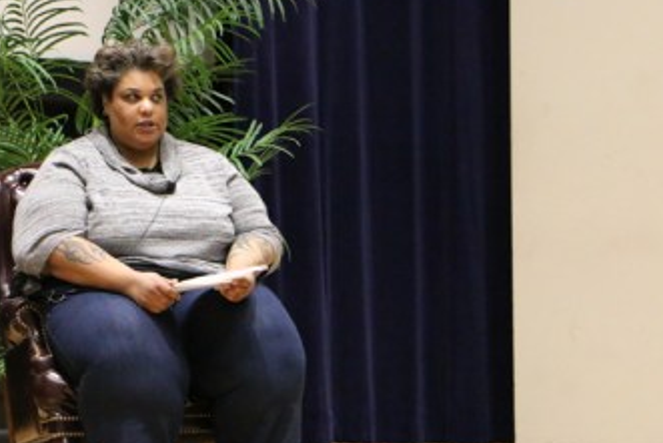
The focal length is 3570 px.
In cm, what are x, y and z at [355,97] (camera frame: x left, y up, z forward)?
(-8, 41, 1165)

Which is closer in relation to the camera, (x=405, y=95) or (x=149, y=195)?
(x=149, y=195)

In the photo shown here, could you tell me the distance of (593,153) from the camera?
10.9m

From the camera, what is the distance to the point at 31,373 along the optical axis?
24.1 feet

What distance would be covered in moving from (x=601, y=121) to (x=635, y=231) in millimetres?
354

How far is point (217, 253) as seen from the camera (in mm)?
7471

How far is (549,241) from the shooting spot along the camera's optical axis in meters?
11.0

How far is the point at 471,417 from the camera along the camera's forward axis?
11.6 meters

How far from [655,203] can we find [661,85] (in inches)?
14.0

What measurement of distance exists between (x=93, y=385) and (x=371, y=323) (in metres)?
4.78

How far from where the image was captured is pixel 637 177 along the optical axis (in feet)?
35.4

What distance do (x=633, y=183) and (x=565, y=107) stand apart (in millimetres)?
334

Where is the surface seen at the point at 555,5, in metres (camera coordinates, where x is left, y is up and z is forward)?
(-0.69, 0.66, 10.93)

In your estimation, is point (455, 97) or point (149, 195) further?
point (455, 97)

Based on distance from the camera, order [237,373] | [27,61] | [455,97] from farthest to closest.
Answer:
[455,97] → [27,61] → [237,373]

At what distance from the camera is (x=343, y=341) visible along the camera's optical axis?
11785 millimetres

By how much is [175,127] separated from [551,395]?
176 centimetres

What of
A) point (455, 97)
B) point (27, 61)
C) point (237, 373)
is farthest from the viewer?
point (455, 97)

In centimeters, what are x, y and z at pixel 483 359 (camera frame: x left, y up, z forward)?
(-49, -45, 1152)

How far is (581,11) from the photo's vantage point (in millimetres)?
10881

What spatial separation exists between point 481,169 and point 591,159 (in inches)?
26.6

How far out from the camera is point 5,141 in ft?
30.7

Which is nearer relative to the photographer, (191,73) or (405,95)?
(191,73)
